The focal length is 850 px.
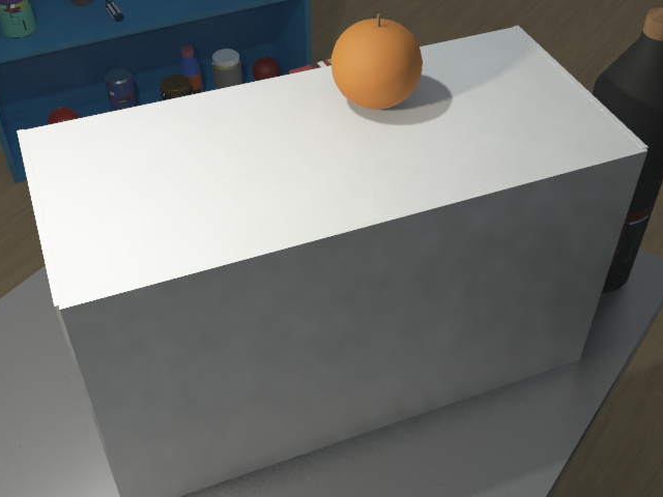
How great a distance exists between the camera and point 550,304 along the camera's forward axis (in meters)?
0.770

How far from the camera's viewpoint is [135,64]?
2190 mm

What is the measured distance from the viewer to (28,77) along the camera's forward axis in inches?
82.22

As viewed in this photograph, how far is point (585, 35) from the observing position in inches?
98.15

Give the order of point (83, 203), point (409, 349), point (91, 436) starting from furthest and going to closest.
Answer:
point (91, 436)
point (409, 349)
point (83, 203)

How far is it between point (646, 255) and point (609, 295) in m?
0.085

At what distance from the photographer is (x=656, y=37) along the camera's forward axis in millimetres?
738

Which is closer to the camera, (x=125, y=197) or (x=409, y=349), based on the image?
(x=125, y=197)

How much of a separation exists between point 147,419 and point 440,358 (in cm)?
26.3

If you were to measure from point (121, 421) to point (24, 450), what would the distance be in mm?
188

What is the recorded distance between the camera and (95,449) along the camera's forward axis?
785 mm

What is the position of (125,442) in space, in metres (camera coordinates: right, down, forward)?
(-0.162, 0.153, 0.671)

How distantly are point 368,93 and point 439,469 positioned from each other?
1.131 ft

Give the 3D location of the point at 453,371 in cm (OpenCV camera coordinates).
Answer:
(11.3, 11.4, 78.3)

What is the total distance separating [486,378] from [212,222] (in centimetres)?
34.1

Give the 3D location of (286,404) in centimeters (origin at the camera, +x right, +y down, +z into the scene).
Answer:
(-3.8, 13.2, 71.8)

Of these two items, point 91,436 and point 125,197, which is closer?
point 125,197

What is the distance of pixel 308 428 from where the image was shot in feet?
2.478

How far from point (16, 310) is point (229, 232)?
0.409m

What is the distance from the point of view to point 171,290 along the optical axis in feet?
1.898

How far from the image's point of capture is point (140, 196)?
632 mm

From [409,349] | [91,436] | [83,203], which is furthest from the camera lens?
[91,436]
